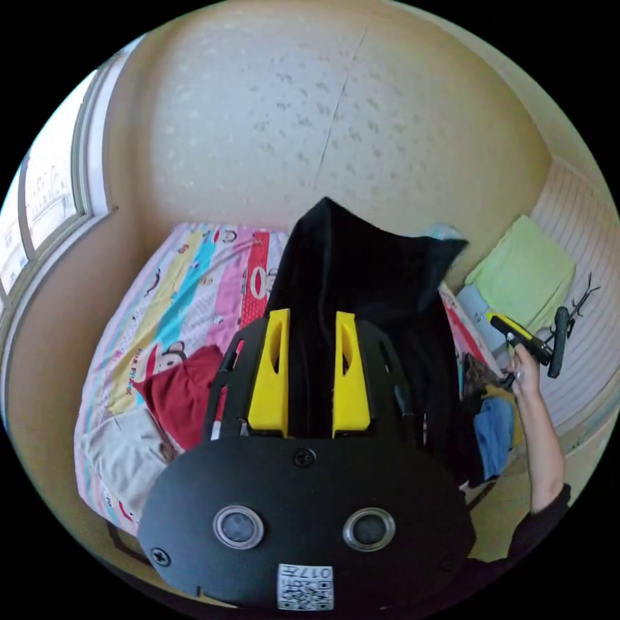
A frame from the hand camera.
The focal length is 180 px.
the depth at the spot at pixel 370,429? Measure in inches. Digits only.
Answer: 2.3
distance camera the spot at pixel 258,407
Measure in inches. Digits only.
Answer: 2.6
Judging by depth only, is the spot at pixel 347,407 nearer to the viewer than the spot at pixel 381,463?
Answer: no
please estimate depth for the spot at pixel 194,440
Measure in inches. Digits only.
Answer: 11.0
Find the distance between the spot at pixel 319,445 and the camera. Measure in inches. Digits only.
Answer: 1.9
Camera distance of the spot at pixel 271,480? Measure in inches. Digits only.
Answer: 1.5
Estimate the real-world distance between the spot at pixel 381,463 and the spot at pixel 271,480. Measure in inches. Digits only.
Answer: 1.3
Estimate the distance that separates the spot at pixel 258,407 and the spot at pixel 370,429. Measure in inches. Digits only.
Answer: 1.7
